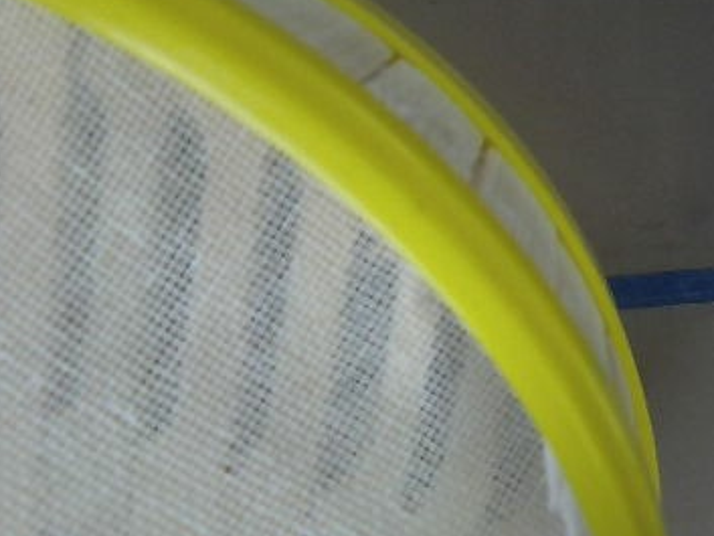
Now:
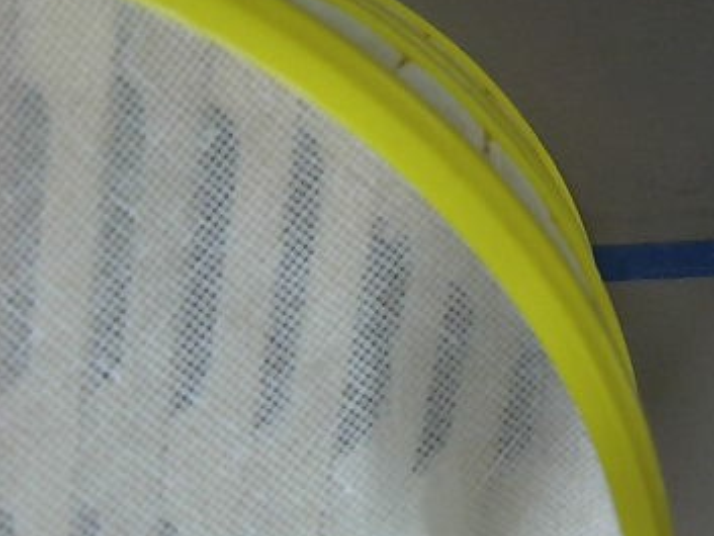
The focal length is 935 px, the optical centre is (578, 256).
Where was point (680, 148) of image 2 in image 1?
[644, 187]
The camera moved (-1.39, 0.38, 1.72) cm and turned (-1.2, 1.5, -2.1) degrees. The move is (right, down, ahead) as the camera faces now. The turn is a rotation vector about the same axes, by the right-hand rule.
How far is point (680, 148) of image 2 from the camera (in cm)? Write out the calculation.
Match in image 1: (644, 187)
Lens distortion: small
Without the rotation = (644, 187) rotated by (1.2, -1.5, 2.1) degrees = (622, 169)
Shift in x = 622 − 680 = -58 px
Pixels from centre = 622 − 578 = 44 px
Depth = (focal length × move right − pixels from centre × move ahead) ÷ shift = (935 × (-1.39) − 44 × 1.72) ÷ (-58) = (-1299.65 − 75.68) ÷ (-58) = -1375.33 ÷ (-58) = 23.7 cm
